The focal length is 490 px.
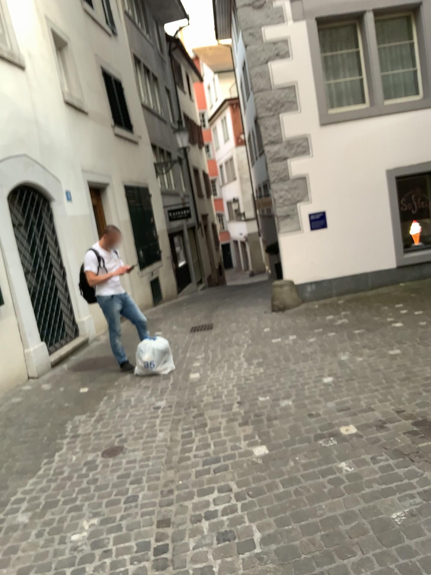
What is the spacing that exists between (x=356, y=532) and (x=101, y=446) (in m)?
2.09

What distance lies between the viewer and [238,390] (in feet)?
14.1

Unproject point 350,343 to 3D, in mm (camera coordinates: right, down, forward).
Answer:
(1366, 590, 4953)

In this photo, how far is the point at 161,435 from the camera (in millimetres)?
3648

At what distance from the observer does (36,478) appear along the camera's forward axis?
3.29 m

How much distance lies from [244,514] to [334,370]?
2.02 metres

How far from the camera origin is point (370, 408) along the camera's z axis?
334 centimetres

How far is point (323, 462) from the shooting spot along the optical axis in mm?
2799

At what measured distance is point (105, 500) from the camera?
2.88 meters

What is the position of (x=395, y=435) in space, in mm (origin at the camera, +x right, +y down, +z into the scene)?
(1072, 899, 2910)

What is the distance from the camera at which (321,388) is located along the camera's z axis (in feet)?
12.8

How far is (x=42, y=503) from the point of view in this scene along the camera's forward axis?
117 inches

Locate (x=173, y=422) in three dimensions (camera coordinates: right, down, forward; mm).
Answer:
(-347, 1090, 3877)

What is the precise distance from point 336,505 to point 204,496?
2.47 ft

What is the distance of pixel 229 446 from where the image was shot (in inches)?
128
